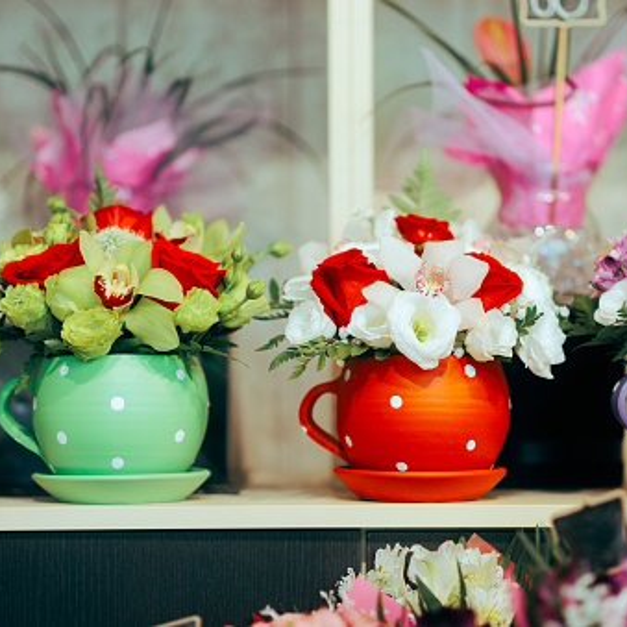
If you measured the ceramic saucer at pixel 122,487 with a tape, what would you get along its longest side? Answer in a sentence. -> The estimate for the length of the ceramic saucer at pixel 122,487 is 0.13 metres.
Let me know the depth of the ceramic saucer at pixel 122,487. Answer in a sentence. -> From the viewpoint of this photo, the ceramic saucer at pixel 122,487 is 1.20 metres away.
